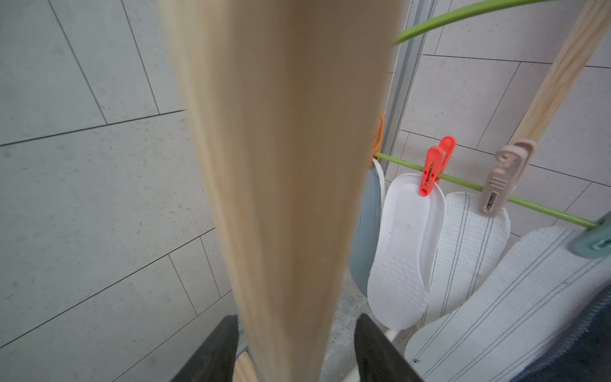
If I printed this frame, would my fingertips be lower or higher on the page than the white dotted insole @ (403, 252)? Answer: lower
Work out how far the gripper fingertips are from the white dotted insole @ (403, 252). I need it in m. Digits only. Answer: 0.187
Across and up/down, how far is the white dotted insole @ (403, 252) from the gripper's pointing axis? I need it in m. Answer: right by 0.120, down by 0.069
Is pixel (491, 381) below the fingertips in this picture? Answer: yes
